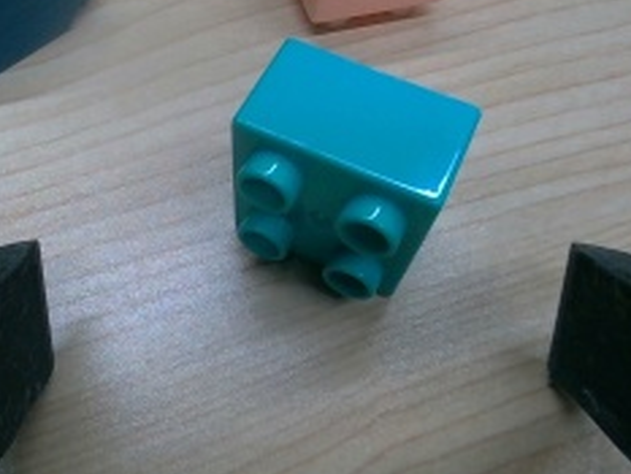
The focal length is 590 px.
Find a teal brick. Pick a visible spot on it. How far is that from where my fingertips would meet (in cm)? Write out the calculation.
Where the fingertips would meet: at (294, 278), depth ≈ 11.4 cm
Teal brick: at (356, 169), depth ≈ 8.1 cm
Ahead = object depth − fingertip depth = 8.1 − 11.4 = -3.3 cm
Right of the fingertips ≈ 0.6 cm
Down from the fingertips ≈ -1.7 cm
Straight-line distance = √(ahead² + right² + down²) = √((-3.3)² + 0.6² + (-1.7)²) = 3.8 cm
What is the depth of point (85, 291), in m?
0.107
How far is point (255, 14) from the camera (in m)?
0.140
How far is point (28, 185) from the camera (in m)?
0.117
